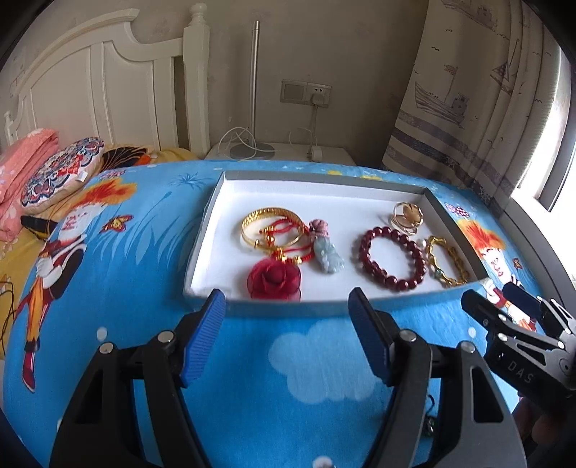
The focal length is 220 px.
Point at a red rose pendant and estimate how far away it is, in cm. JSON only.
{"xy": [275, 279], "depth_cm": 16.1}
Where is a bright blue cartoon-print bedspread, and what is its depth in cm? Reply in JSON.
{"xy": [144, 230], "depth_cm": 21.0}
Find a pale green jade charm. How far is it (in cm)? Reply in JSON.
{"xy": [327, 256], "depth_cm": 19.3}
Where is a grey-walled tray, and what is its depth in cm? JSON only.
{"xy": [202, 230], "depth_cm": 18.0}
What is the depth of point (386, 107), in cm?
70.2
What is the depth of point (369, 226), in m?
0.25
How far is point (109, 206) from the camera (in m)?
0.23
